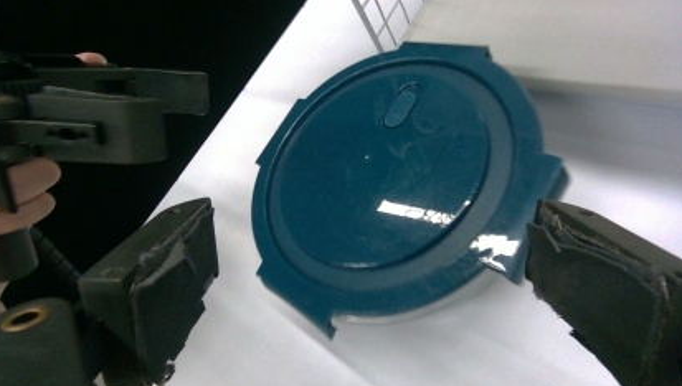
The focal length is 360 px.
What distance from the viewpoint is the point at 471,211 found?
0.457ft

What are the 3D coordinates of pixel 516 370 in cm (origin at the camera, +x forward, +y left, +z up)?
(16.5, -8.1, -8.2)

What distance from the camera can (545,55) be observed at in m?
0.216

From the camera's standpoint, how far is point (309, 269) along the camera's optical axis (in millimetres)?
165

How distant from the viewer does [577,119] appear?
0.204 metres

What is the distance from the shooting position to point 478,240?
0.441ft

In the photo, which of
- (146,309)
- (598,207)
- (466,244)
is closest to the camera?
(146,309)

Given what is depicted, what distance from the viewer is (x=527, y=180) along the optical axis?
13.4 centimetres

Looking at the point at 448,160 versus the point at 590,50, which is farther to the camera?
the point at 590,50

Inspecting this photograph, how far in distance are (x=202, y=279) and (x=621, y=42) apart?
242 millimetres

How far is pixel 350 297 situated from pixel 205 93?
14.4cm

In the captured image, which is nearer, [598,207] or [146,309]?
[146,309]

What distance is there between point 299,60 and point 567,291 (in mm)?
335

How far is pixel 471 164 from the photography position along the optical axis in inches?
5.78

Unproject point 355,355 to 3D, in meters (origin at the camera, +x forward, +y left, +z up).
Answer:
(0.203, -0.008, -0.092)

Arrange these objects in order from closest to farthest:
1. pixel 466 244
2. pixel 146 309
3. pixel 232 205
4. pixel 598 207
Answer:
pixel 146 309 → pixel 466 244 → pixel 598 207 → pixel 232 205

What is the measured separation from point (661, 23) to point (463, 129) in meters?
0.137

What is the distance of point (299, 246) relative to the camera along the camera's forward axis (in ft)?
0.563

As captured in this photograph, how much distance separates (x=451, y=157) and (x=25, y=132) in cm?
15.6

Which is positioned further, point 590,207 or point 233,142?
point 233,142

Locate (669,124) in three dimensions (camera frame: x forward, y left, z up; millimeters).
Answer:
(181, -166, 35)

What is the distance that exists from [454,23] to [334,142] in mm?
150

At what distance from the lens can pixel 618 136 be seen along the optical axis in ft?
0.624
